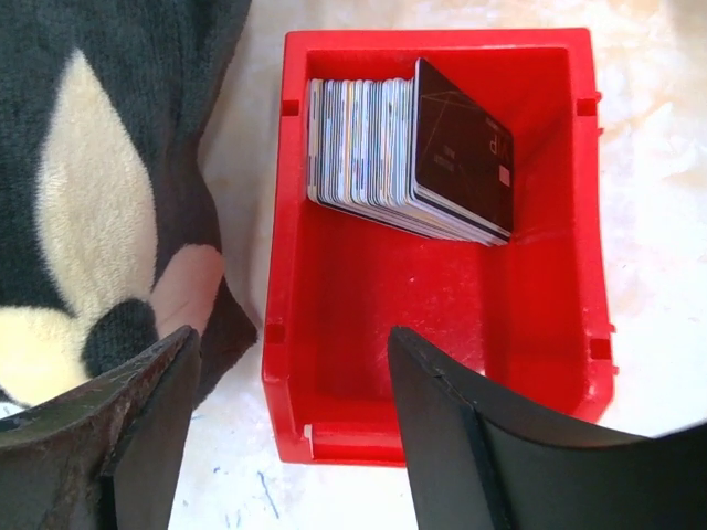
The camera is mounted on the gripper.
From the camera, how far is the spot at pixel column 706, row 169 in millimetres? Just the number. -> 263
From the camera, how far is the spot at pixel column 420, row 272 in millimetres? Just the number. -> 256
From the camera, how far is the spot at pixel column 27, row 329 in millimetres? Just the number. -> 140
